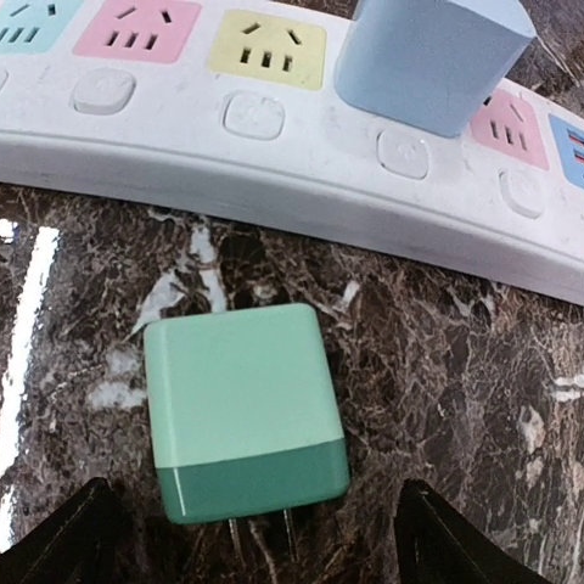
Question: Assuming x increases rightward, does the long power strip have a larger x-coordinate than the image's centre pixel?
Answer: no

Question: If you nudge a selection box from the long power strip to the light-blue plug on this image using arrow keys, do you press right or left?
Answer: right

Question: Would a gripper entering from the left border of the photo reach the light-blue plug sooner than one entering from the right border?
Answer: no

